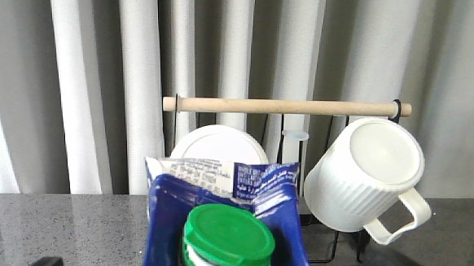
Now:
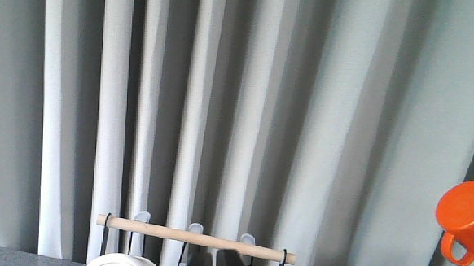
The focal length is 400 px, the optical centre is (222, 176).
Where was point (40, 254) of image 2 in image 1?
[74, 192]
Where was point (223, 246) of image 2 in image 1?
[323, 109]
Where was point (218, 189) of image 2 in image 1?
[274, 74]
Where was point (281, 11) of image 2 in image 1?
out of view
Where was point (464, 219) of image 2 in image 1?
out of view
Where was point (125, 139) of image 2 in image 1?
[158, 26]
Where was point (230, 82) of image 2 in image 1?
out of view
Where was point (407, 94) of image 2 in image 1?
out of view
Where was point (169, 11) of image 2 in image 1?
out of view
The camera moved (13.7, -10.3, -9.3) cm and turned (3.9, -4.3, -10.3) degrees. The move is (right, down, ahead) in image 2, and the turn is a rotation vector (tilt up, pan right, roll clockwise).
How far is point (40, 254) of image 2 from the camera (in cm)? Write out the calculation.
Match in image 1: (74, 192)
Lens distortion: small
With the camera's turn undone = (74, 192) rotated by (-3.9, 4.3, 10.3) degrees = (104, 195)
Parallax in x = 104 − 40 = 64 px
Pixels from centre = 104 − 222 = -118 px
Depth = (focal length × move right − pixels from centre × move ahead) / parallax = (400 × 13.7 − (-118) × (-9.3)) / 64 = (5480 − 1097.4) / 64 = 4382.6 / 64 = 68.5 cm
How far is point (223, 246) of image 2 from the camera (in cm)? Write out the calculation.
Match in image 1: (323, 109)
Lens distortion: small
With the camera's turn undone = (323, 109) rotated by (-3.9, 4.3, 10.3) degrees = (363, 157)
Parallax in x = 363 − 223 = 140 px
Pixels from centre = 363 − 222 = 141 px
Depth = (focal length × move right − pixels from centre × move ahead) / parallax = (400 × 13.7 − 141 × (-9.3)) / 140 = (5480 − (-1311.3)) / 140 = 6791.3 / 140 = 48.5 cm
